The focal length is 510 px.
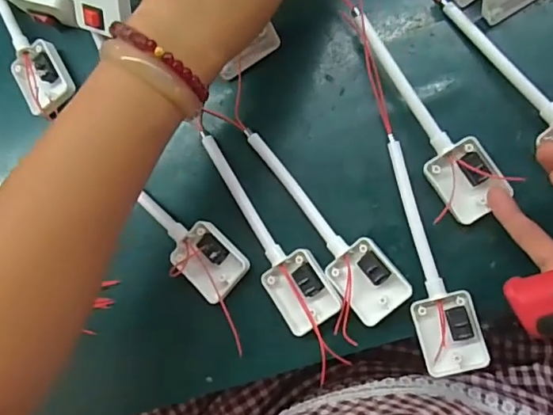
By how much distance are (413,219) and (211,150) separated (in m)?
0.146

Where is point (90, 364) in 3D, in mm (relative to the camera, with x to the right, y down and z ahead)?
(-131, 111, 362)

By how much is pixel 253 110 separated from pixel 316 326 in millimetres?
156

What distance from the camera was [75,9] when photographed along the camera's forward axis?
1.181 ft

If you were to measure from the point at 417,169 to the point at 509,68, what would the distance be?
3.40 inches

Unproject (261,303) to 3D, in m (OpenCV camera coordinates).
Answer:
(-0.010, 0.067, 0.359)

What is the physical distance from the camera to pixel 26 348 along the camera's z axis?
25.1cm

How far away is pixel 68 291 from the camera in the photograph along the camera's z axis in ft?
0.872

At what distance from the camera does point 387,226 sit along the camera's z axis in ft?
1.117

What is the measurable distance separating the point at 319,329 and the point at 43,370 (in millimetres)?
161

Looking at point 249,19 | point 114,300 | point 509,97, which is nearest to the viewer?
point 249,19

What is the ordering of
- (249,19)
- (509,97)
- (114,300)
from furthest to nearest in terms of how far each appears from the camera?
(114,300)
(509,97)
(249,19)

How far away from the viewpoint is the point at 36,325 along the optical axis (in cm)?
25.4

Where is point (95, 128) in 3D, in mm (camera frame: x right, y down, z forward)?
(-90, -39, 254)

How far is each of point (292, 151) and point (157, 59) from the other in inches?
4.97

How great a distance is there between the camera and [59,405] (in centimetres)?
35.3

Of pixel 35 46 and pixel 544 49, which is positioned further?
pixel 35 46

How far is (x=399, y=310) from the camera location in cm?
32.6

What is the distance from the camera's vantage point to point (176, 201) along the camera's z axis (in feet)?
1.226

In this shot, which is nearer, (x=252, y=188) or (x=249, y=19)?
(x=249, y=19)

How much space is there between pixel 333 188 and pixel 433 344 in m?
0.119

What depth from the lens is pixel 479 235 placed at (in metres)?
0.333
